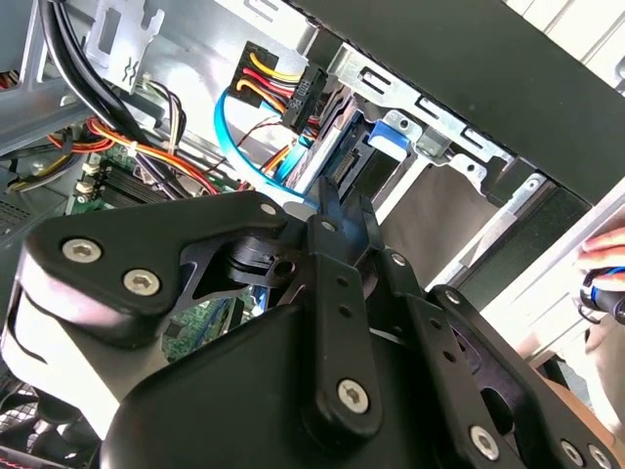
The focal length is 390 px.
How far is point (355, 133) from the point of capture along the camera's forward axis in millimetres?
172

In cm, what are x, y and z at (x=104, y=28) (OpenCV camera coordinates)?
(-12.7, -12.5, 23.4)

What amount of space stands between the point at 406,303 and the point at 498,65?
91mm

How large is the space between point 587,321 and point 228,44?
0.443 m

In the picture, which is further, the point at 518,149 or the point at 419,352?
the point at 518,149

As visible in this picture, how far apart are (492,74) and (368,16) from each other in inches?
1.88

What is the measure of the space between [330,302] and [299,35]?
10.0 cm

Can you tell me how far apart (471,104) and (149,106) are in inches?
10.21

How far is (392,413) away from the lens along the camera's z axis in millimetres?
74

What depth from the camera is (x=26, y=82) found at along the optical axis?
20.2 cm

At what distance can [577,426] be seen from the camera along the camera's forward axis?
3.36 inches

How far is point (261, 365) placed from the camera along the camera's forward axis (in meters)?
0.071

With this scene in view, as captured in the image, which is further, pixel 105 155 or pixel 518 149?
pixel 105 155

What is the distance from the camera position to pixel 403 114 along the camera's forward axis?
0.156m

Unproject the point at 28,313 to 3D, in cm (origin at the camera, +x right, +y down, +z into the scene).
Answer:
(-5.3, 1.5, 7.2)

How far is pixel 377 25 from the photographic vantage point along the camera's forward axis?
0.128 metres

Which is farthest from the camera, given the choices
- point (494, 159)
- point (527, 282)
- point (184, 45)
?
point (527, 282)

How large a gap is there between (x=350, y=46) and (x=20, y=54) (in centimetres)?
24.9

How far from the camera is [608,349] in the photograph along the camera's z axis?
0.504m

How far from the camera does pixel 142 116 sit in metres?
0.312

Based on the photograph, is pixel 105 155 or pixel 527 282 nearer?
pixel 105 155

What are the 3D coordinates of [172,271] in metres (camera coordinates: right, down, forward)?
(-0.028, 0.008, 0.076)

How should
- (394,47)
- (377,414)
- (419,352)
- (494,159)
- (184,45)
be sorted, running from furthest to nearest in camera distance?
(184,45), (494,159), (394,47), (419,352), (377,414)
